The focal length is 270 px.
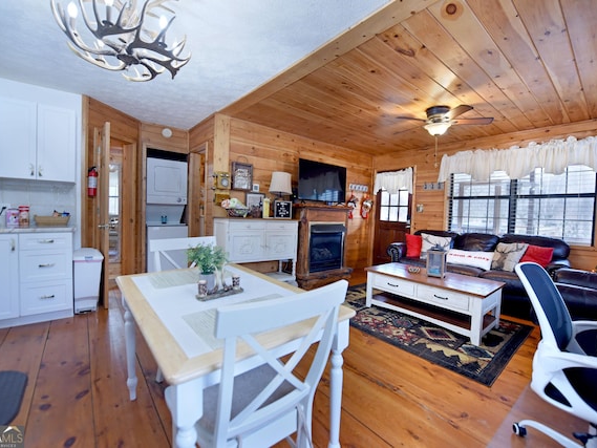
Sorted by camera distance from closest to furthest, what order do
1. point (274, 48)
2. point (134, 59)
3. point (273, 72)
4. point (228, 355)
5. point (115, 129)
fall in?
point (228, 355) → point (134, 59) → point (274, 48) → point (273, 72) → point (115, 129)

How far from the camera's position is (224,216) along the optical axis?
379 cm

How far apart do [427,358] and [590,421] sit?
1.13 meters

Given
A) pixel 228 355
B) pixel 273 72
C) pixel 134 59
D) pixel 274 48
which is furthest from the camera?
pixel 273 72

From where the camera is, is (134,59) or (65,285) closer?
(134,59)

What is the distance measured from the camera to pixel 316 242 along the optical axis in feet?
14.3

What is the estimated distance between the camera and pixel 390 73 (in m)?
2.46

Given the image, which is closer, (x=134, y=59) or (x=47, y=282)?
(x=134, y=59)

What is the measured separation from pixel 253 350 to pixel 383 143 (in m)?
4.74

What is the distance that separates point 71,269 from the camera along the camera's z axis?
272 centimetres

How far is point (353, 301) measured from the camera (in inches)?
135

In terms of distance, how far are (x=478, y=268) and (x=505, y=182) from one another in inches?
63.9

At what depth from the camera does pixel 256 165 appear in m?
4.11

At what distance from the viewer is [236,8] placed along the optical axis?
5.65ft

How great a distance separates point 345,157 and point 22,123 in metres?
4.55

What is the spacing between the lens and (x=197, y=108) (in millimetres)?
3483

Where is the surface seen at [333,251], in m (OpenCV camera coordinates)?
(0.58, 0.46, 4.64)

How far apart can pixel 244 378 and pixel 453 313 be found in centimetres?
264

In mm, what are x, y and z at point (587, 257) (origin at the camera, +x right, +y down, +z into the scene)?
(3660, 426, 3573)

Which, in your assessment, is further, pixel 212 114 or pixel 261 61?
pixel 212 114

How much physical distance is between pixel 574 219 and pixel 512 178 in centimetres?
88

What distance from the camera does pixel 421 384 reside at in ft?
6.12

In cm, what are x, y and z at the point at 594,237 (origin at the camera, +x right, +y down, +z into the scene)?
(370, 17, 353)
